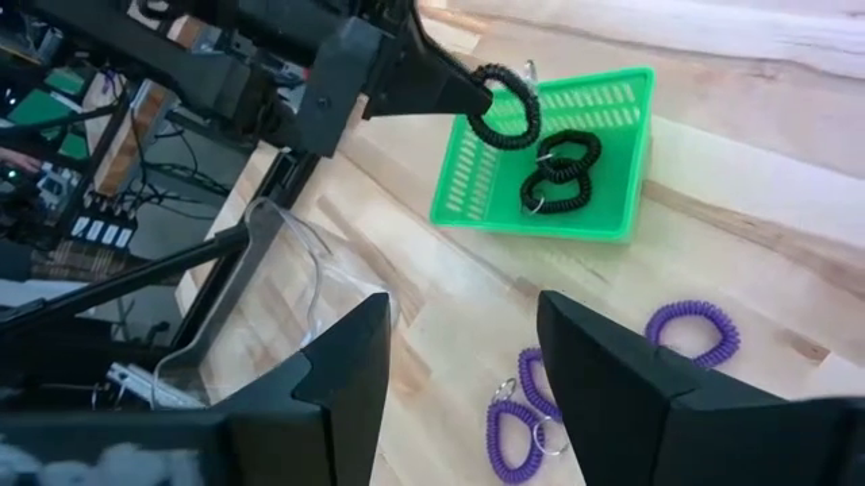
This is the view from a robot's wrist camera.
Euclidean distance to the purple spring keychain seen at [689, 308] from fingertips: 21.9 centimetres
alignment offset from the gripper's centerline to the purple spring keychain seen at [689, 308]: Right 14.8 centimetres, down 7.7 centimetres
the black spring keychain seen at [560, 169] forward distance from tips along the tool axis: 24.0 centimetres
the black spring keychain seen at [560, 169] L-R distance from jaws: Right 8.9 centimetres
